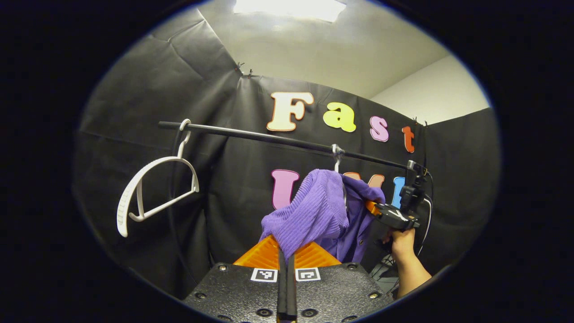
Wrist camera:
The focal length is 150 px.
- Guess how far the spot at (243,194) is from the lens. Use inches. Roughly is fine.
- Looks like 27 in.
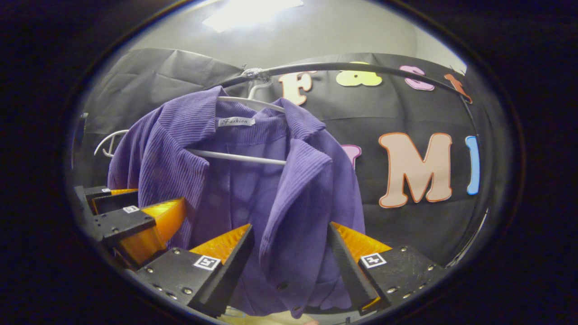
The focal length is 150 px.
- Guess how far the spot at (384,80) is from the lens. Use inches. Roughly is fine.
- Looks like 18 in.
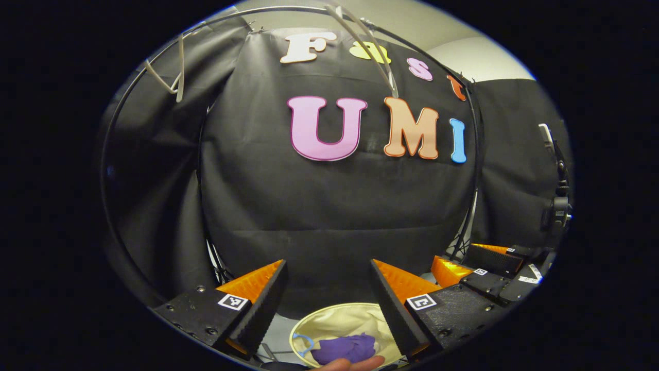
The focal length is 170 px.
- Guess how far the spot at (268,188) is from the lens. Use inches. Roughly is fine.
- Looks like 21 in.
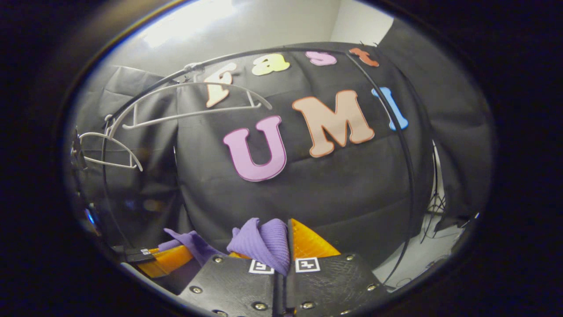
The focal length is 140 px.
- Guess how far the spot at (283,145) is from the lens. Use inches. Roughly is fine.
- Looks like 24 in.
